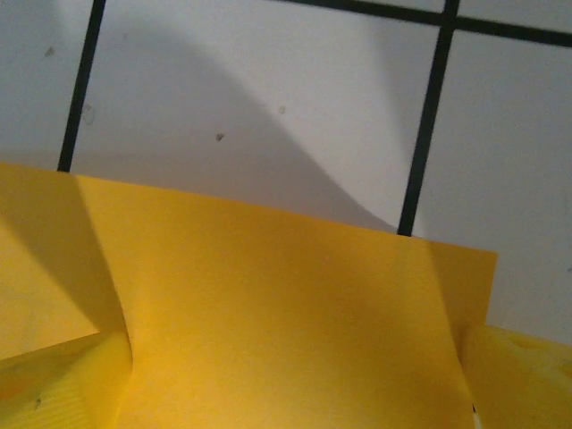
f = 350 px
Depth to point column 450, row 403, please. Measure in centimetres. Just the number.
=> 9.4
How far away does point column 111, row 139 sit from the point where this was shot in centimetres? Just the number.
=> 10.2
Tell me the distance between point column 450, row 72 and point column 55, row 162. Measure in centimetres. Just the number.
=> 11.5
